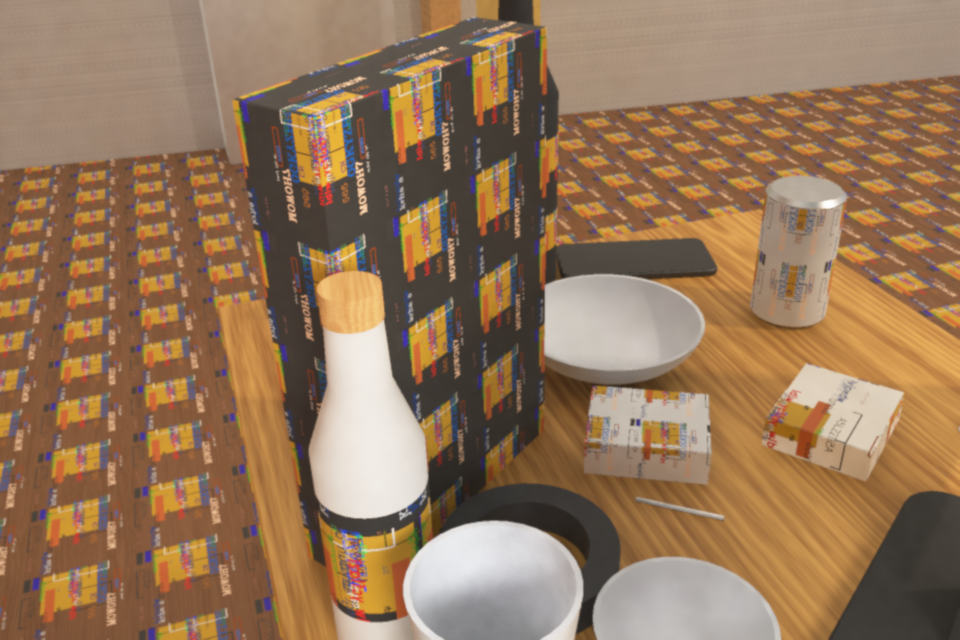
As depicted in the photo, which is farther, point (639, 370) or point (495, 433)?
point (639, 370)

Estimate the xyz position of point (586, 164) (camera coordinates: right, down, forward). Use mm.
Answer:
(345, -503, 3006)

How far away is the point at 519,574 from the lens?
1.547 feet

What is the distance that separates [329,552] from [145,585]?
113.1 cm

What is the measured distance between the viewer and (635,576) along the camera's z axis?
549mm

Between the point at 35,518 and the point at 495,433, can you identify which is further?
the point at 35,518

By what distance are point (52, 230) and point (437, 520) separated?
7.953 feet

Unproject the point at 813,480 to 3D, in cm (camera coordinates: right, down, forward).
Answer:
(23.4, 11.3, 65.3)

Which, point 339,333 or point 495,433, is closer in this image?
point 339,333

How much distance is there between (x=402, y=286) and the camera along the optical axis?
20.10 inches

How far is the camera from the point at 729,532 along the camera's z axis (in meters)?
0.611

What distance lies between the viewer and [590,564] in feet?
1.828

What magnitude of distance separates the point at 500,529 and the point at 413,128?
20.9cm

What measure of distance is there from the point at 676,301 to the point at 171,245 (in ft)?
6.709

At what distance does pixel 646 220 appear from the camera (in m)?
2.622

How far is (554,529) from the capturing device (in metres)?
0.612

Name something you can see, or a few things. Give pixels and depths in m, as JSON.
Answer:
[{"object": "box", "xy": [648, 435], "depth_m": 0.656}]

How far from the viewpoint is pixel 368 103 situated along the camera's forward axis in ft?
1.467
